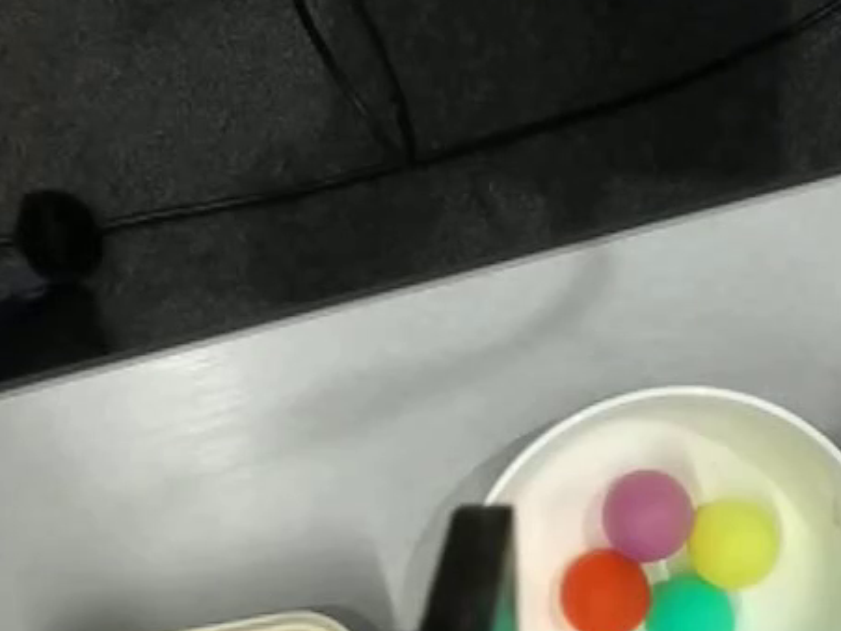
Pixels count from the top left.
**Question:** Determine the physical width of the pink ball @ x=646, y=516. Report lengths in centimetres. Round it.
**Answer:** I'd put it at 4 centimetres.

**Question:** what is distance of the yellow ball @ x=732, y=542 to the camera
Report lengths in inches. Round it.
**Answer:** The depth is 23 inches.

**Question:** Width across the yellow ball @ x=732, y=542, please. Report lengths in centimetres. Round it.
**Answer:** About 4 centimetres across.

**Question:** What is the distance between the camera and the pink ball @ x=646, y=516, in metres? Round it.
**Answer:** I'd say 0.59 metres.

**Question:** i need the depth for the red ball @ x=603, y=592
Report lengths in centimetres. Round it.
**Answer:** 60 centimetres.

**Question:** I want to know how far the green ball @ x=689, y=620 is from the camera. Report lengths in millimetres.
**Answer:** Its depth is about 603 millimetres.

